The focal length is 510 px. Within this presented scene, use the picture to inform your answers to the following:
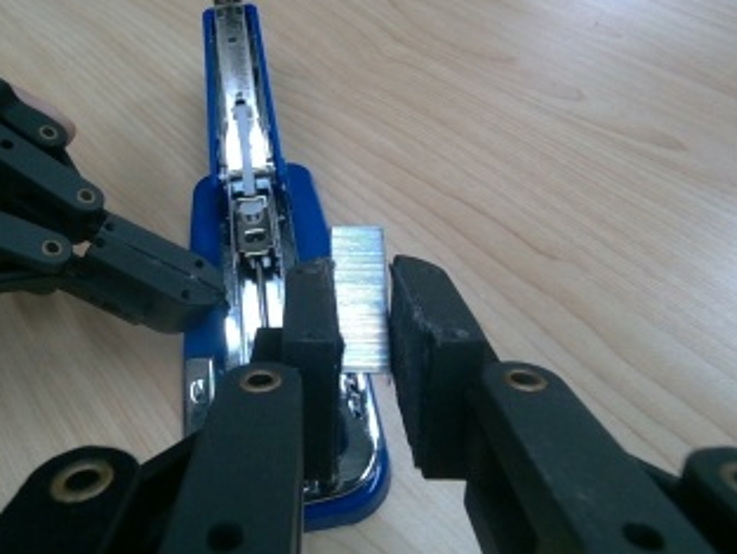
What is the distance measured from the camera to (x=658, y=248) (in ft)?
0.67

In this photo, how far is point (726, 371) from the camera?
0.17 m

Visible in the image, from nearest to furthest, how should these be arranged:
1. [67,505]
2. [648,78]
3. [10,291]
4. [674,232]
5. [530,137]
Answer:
[67,505] → [10,291] → [674,232] → [530,137] → [648,78]

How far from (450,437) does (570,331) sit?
0.384ft

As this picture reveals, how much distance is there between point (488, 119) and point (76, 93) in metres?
0.21

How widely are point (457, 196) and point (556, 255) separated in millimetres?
45

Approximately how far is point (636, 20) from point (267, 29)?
0.683 ft

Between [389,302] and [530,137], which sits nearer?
[389,302]

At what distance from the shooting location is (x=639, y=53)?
28.1 cm

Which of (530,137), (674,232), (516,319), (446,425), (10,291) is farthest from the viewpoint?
(530,137)

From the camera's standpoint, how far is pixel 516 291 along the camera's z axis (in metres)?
0.19

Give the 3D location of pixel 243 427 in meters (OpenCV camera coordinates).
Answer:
(-0.015, 0.018, 0.059)

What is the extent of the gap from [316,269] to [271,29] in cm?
24.4

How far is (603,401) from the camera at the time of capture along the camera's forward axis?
0.17 m

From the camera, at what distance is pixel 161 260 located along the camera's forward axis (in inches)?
5.48

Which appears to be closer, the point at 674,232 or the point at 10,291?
the point at 10,291

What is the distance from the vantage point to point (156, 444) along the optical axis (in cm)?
15.0

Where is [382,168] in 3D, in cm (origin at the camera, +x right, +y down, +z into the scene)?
(0.6, -4.7, 22.3)

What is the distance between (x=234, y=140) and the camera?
18.3 cm

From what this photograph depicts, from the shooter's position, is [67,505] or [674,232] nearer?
[67,505]

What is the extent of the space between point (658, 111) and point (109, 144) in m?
0.26

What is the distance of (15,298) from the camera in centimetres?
17.7

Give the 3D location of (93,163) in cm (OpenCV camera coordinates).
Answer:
(-12.3, -5.1, 21.8)
